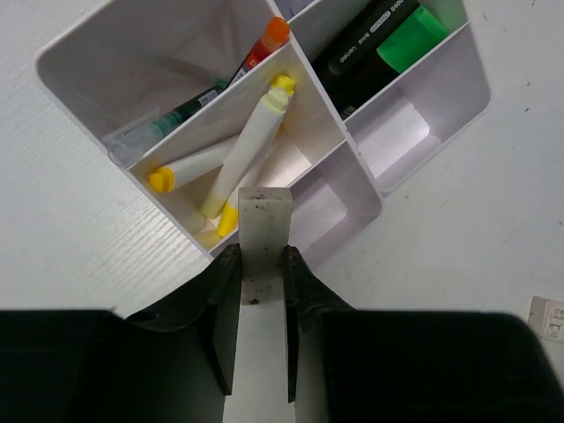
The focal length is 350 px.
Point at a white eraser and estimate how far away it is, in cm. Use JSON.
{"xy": [265, 207], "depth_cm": 13.1}
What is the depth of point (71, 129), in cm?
25.9
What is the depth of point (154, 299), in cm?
26.0
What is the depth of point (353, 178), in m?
0.210
